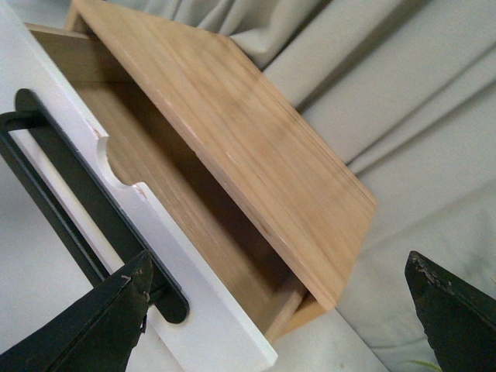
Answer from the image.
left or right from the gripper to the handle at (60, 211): Left.
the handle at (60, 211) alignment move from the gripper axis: Left by 13 cm / down by 4 cm.
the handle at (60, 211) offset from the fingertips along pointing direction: 8 cm.
